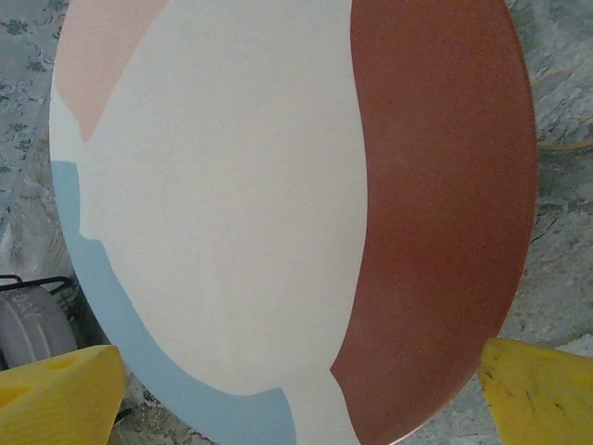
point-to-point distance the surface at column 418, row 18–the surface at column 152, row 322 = 191 mm
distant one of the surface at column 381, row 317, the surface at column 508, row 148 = the surface at column 381, row 317
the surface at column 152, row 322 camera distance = 202 mm
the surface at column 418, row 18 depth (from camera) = 105 mm
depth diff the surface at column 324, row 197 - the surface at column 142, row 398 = -117 mm
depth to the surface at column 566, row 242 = 108 mm
